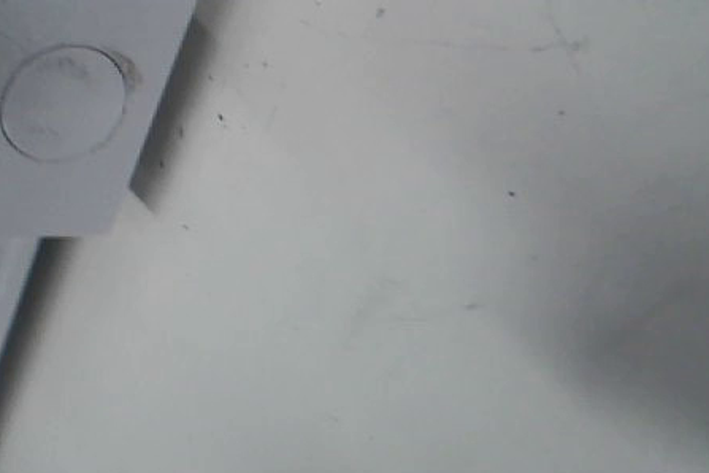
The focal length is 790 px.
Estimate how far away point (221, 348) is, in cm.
25.5
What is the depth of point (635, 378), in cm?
16.4
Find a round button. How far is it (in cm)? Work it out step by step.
Pixel: (62, 103)
Endpoints: (2, 103), (124, 103)
Size in pixels = 124 − 2 = 122 px
Real size ≈ 3.3 cm
Distance from the camera = focal length × real size ÷ size in pixels = 790 × 3.3 ÷ 122 = 21.4 cm
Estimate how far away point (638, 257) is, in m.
0.161
